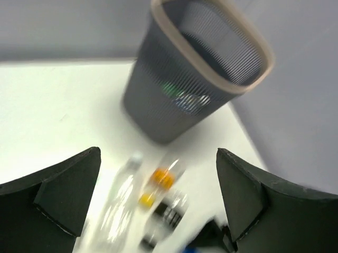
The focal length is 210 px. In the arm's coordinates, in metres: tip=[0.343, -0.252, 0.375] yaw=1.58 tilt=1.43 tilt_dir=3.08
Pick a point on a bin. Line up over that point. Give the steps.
Bin: pixel (195, 79)
Where the gripper would land: (87, 214)
Gap right in the image: about 0.111 m
Gap up in the image: about 0.197 m
Image right, in the arm's axes = (cos(yaw), sin(yaw)) = (cos(1.58), sin(1.58)) = (-0.009, 1.000)
Image up, in the arm's axes = (-sin(yaw), cos(yaw)) = (-1.000, -0.009)
Move = gap right * image right + gap up * image up = 0.111 * (-0.009, 1.000) + 0.197 * (-1.000, -0.009) = (-0.198, 0.109) m
Target = tip + move = (0.343, -0.252) + (-0.198, 0.109) = (0.145, -0.143) m
Distance to move = sqrt((-0.198)^2 + 0.109^2) = 0.226 m
Lined up before moving (within 0.02 m)? 0.226 >= 0.02, so no
